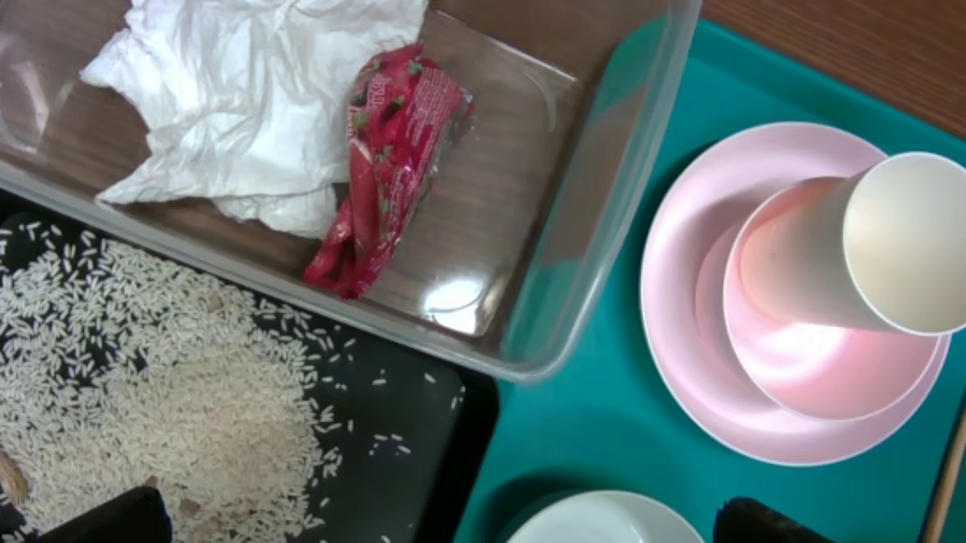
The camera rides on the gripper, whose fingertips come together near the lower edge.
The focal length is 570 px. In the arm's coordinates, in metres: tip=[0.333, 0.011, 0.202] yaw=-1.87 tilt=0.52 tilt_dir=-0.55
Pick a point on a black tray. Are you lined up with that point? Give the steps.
Black tray: at (397, 498)
Where the gripper would land: (388, 398)
Gap right in the image ≈ 0.005 m
Gap up in the image ≈ -0.052 m
Image right, in the arm's axes = (cos(yaw), sin(yaw)) = (cos(-1.87), sin(-1.87)) = (-0.295, -0.956)
Image up, in the arm's axes = (-sin(yaw), cos(yaw)) = (0.956, -0.295)
Move = gap right * image right + gap up * image up = 0.005 * (-0.295, -0.956) + (-0.052) * (0.956, -0.295) = (-0.051, 0.011) m
Target = tip + move = (0.333, 0.011) + (-0.051, 0.011) = (0.282, 0.022) m
Length of the move = sqrt((-0.051)^2 + 0.011^2) = 0.052 m
Lined up (within 0.02 m)? 0.052 >= 0.02, so no
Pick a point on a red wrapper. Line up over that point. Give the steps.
Red wrapper: at (410, 104)
Where the gripper would land: (388, 398)
Gap right in the image ≈ 0.006 m
Gap up in the image ≈ 0.139 m
Image right, in the arm's axes = (cos(yaw), sin(yaw)) = (cos(-1.87), sin(-1.87)) = (-0.295, -0.956)
Image up, in the arm's axes = (-sin(yaw), cos(yaw)) = (0.956, -0.295)
Move = gap right * image right + gap up * image up = 0.006 * (-0.295, -0.956) + 0.139 * (0.956, -0.295) = (0.131, -0.047) m
Target = tip + move = (0.333, 0.011) + (0.131, -0.047) = (0.464, -0.036) m
Length of the move = sqrt(0.131^2 + (-0.047)^2) = 0.139 m
Lined up before the move (within 0.02 m)? 0.139 >= 0.02, so no
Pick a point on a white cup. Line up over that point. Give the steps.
White cup: at (877, 257)
Where the gripper would land: (388, 398)
Gap right in the image ≈ 0.223 m
Gap up in the image ≈ 0.071 m
Image right, in the arm's axes = (cos(yaw), sin(yaw)) = (cos(-1.87), sin(-1.87)) = (-0.295, -0.956)
Image up, in the arm's axes = (-sin(yaw), cos(yaw)) = (0.956, -0.295)
Move = gap right * image right + gap up * image up = 0.223 * (-0.295, -0.956) + 0.071 * (0.956, -0.295) = (0.002, -0.234) m
Target = tip + move = (0.333, 0.011) + (0.002, -0.234) = (0.335, -0.223) m
Length of the move = sqrt(0.002^2 + (-0.234)^2) = 0.234 m
Lined up before the move (within 0.02 m)? 0.234 >= 0.02, so no
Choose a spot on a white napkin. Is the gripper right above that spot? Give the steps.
White napkin: at (234, 69)
Where the gripper would land: (388, 398)
Gap right in the image ≈ -0.074 m
Gap up in the image ≈ 0.154 m
Image right, in the arm's axes = (cos(yaw), sin(yaw)) = (cos(-1.87), sin(-1.87)) = (-0.295, -0.956)
Image up, in the arm's axes = (-sin(yaw), cos(yaw)) = (0.956, -0.295)
Move = gap right * image right + gap up * image up = -0.074 * (-0.295, -0.956) + 0.154 * (0.956, -0.295) = (0.169, 0.025) m
Target = tip + move = (0.333, 0.011) + (0.169, 0.025) = (0.502, 0.036) m
Length of the move = sqrt(0.169^2 + 0.025^2) = 0.171 m
Lined up (within 0.02 m)? 0.171 >= 0.02, so no
